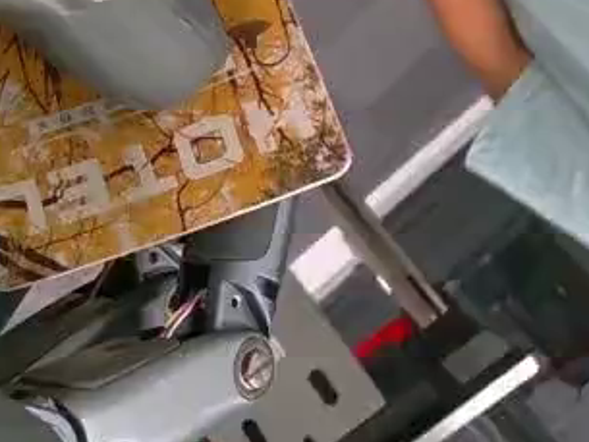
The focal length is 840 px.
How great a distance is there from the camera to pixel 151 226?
0.398 ft

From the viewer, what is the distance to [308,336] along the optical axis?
3.358 ft

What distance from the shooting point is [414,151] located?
331.4cm

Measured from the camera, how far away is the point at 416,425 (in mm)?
942

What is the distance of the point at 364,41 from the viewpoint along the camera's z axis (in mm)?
2417

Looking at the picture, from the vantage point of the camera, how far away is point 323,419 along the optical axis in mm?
978

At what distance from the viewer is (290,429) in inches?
38.69
